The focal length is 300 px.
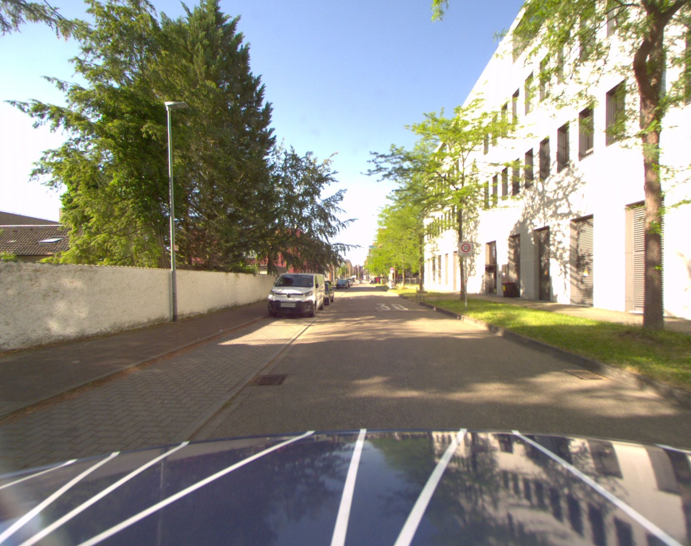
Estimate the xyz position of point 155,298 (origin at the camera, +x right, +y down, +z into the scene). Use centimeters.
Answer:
(-578, 78, 949)

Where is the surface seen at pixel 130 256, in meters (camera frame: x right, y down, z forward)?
(-7.44, -0.56, 10.88)

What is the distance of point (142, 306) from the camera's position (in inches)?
353

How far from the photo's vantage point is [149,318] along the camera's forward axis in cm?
920

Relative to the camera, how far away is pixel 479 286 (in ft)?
82.1

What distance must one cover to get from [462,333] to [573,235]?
1001 centimetres

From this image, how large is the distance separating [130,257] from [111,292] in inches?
213

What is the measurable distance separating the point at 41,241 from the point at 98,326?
23.4 m

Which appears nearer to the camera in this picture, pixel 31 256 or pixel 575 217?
pixel 575 217

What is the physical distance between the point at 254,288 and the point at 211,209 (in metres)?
5.27

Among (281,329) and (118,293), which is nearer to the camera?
(118,293)

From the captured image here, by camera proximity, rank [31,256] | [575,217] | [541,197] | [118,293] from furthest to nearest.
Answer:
[31,256] → [541,197] → [575,217] → [118,293]

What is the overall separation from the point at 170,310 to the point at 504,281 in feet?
65.7

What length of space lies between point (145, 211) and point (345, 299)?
51.9ft

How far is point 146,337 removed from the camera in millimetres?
8288

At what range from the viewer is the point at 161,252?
12.6 meters

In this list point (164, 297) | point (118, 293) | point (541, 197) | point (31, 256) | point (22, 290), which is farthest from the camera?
point (31, 256)

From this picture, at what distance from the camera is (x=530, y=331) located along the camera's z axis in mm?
7250

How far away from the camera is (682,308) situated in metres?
8.83

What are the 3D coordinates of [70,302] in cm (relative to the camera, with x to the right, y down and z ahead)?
(-608, 66, 700)

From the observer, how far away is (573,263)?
1389cm

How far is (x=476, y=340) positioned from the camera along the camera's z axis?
7686mm

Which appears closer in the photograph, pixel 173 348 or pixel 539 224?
pixel 173 348
